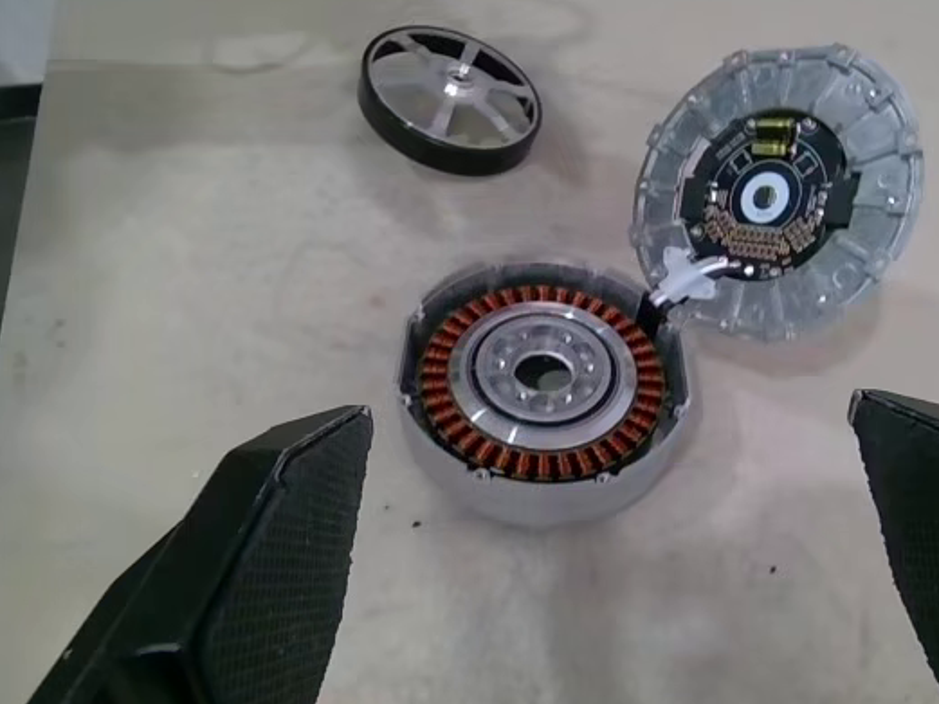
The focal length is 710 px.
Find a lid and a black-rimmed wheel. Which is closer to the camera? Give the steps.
Lid: pixel (781, 186), depth ≈ 22.0 cm
Black-rimmed wheel: pixel (447, 101), depth ≈ 31.1 cm
Comparison: 22.0 < 31.1
Answer: lid
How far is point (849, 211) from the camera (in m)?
0.20
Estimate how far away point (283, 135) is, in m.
0.32
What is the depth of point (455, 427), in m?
0.21
